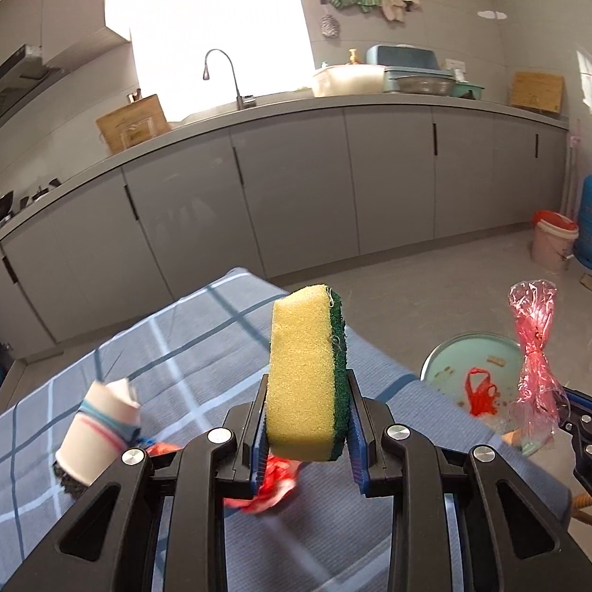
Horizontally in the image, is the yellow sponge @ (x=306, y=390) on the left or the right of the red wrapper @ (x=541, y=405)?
left
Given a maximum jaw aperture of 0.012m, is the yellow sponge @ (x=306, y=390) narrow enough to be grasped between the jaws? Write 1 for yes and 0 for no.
0
